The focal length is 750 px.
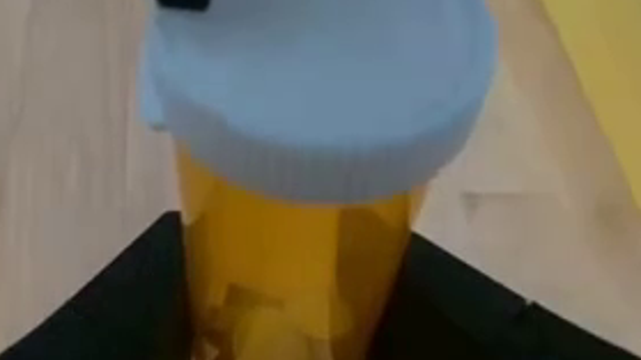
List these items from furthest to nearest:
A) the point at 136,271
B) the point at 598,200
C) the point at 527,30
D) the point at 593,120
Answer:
the point at 527,30
the point at 593,120
the point at 598,200
the point at 136,271

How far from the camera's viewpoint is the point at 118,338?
6.6 centimetres

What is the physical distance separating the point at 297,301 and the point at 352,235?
12 millimetres

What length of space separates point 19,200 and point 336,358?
21.7cm

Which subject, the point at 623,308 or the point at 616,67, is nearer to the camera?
the point at 623,308

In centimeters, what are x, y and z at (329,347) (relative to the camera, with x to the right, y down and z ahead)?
(0.1, 1.8, 8.3)

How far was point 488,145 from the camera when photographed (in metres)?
0.35

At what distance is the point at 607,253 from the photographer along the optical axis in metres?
0.33

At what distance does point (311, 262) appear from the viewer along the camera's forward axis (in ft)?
0.22

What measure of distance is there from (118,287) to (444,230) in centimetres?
25.0

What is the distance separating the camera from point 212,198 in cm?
6.4

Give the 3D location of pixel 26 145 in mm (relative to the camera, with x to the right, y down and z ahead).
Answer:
(-118, -13, 284)

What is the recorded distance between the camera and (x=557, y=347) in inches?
2.80

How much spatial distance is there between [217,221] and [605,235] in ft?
0.99

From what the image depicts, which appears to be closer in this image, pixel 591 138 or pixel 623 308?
pixel 623 308

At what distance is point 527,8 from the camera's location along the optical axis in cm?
41.7

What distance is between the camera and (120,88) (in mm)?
313

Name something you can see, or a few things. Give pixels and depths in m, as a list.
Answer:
- medicine bottle (304, 235): 0.063 m
